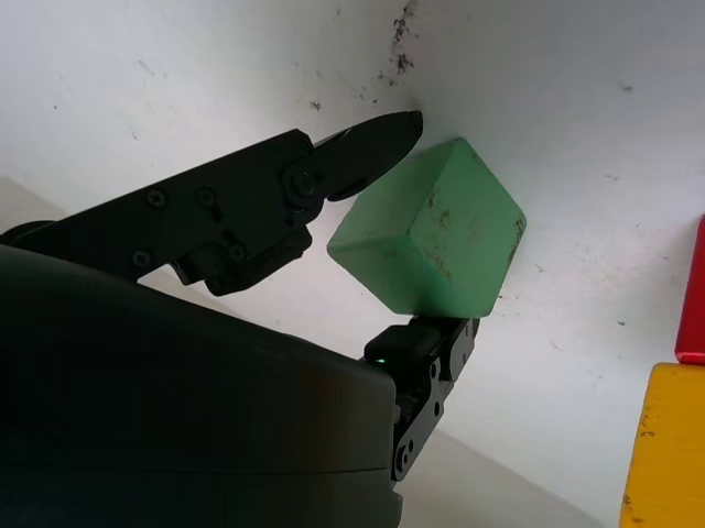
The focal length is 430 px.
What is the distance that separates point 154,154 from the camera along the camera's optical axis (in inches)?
11.62

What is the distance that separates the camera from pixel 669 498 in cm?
9.9

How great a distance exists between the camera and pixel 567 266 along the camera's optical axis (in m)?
0.188

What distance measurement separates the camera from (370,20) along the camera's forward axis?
130 mm

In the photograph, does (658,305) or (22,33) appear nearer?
(658,305)

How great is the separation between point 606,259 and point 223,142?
0.199 m

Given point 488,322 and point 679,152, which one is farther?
point 488,322

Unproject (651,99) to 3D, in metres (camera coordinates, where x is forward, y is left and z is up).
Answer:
(0.110, -0.074, 0.043)

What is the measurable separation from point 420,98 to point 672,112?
0.073 m

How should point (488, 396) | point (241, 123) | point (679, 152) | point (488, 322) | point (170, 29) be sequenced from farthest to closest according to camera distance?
1. point (488, 396)
2. point (488, 322)
3. point (241, 123)
4. point (170, 29)
5. point (679, 152)

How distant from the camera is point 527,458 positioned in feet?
1.974

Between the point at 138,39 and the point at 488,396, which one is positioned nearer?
the point at 138,39

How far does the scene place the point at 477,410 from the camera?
48.7 centimetres

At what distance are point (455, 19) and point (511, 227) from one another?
78mm

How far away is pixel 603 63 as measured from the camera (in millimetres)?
108

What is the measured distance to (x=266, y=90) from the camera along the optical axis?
0.184 m

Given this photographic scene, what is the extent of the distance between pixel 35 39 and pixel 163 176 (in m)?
0.108

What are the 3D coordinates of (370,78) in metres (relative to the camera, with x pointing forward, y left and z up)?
(0.151, -0.003, 0.065)

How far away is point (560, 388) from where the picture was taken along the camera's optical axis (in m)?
0.312

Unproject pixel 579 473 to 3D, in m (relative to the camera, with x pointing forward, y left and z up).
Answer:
(0.520, -0.265, -0.253)

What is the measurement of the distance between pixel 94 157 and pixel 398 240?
0.332 meters

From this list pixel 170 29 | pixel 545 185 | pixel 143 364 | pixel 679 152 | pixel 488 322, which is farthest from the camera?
pixel 488 322

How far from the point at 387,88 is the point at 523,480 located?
0.837 metres
